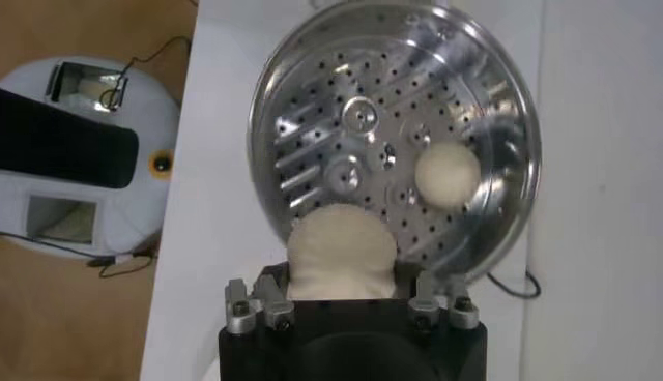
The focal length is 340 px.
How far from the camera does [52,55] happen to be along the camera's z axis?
1.169m

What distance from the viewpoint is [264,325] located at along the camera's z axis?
151 mm

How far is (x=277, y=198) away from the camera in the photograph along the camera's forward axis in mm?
376

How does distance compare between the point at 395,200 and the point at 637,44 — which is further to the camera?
the point at 637,44

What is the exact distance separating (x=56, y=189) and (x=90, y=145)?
7.93 inches

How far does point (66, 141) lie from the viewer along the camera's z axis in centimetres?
79.0

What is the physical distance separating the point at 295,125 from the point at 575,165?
1.631ft

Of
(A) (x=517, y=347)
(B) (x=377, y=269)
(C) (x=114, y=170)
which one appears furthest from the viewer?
(C) (x=114, y=170)

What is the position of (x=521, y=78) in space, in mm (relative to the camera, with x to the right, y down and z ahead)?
(192, -121, 345)

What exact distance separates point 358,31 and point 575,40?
47.5 centimetres

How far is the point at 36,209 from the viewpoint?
942 mm

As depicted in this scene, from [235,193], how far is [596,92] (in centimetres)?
63.5

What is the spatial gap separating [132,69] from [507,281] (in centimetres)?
112.0

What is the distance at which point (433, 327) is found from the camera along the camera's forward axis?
148 millimetres

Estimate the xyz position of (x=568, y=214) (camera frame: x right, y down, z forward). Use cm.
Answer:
(39.3, 3.0, 56.6)

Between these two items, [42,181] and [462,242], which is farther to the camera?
[42,181]

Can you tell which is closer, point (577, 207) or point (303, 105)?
point (303, 105)

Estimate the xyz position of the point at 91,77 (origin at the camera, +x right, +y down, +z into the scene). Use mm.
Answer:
(-743, -367, 1036)

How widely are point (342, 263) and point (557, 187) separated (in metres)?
0.517

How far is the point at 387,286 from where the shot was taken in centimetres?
22.8

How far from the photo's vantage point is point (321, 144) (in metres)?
0.390

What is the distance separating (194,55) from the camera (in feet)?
1.711

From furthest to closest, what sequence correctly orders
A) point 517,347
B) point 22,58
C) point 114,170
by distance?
1. point 22,58
2. point 114,170
3. point 517,347
